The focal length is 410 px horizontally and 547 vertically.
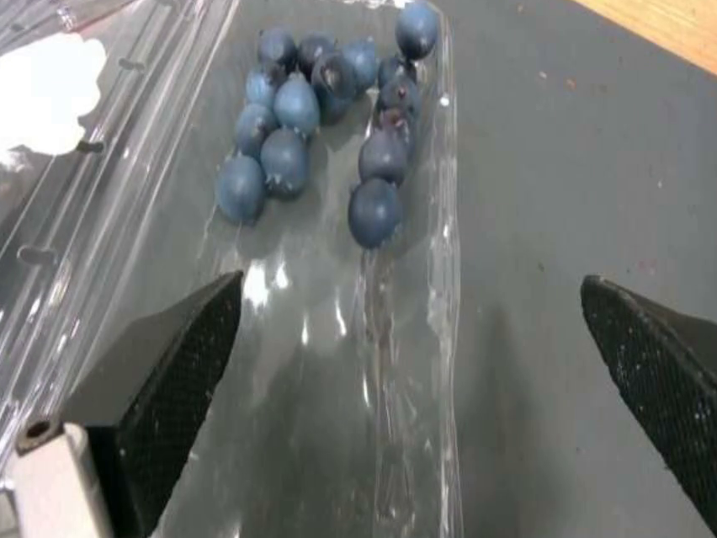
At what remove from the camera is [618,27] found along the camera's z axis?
0.250 meters

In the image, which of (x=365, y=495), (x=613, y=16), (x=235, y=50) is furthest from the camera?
(x=613, y=16)

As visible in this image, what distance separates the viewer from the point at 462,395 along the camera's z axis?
5.42 inches

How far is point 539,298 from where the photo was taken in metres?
0.157

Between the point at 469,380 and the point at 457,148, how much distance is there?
88 mm

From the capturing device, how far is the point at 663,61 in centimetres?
23.8

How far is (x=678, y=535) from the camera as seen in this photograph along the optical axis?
12.2cm

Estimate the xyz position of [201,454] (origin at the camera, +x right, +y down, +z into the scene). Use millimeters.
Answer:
(-47, 42, 125)

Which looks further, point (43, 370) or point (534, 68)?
point (534, 68)

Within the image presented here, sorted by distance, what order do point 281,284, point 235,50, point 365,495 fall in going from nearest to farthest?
point 365,495 < point 281,284 < point 235,50

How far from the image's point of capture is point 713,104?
0.732 feet

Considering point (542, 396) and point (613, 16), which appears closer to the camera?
point (542, 396)

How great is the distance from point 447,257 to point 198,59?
0.470ft

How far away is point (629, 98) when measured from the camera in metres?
0.219

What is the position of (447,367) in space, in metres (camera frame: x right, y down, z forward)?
(0.031, 0.026, 0.142)

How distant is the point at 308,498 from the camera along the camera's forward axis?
12.1 centimetres

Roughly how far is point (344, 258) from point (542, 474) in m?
0.089

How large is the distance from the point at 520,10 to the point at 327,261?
188mm

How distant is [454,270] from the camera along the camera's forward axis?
160 millimetres

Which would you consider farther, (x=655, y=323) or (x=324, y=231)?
(x=324, y=231)

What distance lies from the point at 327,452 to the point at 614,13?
0.280m

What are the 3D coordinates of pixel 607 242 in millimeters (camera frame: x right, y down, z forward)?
(108, -9, 172)

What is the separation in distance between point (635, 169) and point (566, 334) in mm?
91
